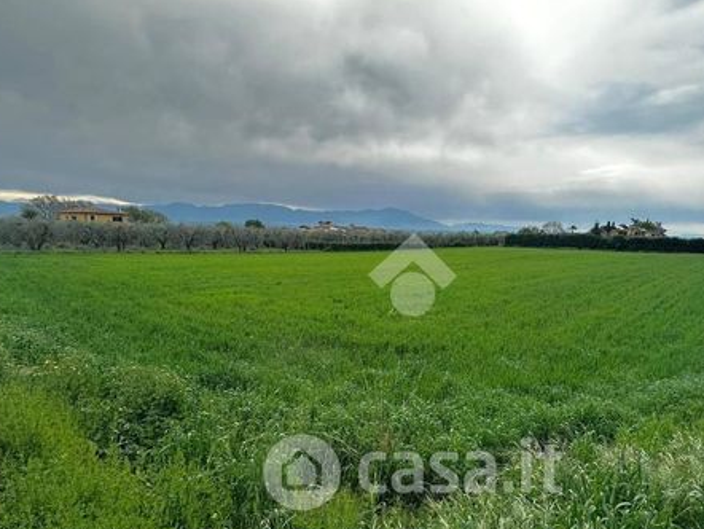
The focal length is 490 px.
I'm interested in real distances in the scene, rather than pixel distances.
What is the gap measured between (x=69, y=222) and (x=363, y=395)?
2162 inches

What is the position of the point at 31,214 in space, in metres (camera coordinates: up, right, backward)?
(5.98, -38.70, -65.84)

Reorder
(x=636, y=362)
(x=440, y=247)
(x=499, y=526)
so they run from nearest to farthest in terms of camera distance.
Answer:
(x=499, y=526) → (x=636, y=362) → (x=440, y=247)

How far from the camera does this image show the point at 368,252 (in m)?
53.1

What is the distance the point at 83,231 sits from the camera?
5317 cm

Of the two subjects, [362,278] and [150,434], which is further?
[362,278]

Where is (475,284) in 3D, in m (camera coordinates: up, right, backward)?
(-0.88, 5.33, -20.64)

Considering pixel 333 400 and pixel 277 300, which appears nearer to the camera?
pixel 333 400

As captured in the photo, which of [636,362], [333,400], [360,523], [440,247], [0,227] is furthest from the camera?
[440,247]

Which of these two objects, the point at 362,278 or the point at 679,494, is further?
the point at 362,278

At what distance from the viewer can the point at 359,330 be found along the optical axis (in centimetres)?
1082

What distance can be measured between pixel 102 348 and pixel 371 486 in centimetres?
691

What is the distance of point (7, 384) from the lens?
5437 millimetres

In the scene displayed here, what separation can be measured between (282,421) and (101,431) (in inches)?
65.2

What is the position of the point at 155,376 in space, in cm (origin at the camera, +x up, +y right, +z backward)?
(-131, -224, -602)

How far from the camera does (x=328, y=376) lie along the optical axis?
7.43m

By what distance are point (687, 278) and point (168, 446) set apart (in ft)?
91.0

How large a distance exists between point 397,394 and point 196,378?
2.91 m

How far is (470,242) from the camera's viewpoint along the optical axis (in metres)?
71.4

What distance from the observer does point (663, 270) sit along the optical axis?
97.6ft

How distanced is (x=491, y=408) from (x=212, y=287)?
15.1m

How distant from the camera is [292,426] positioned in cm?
514

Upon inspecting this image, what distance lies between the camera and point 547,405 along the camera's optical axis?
19.3 feet
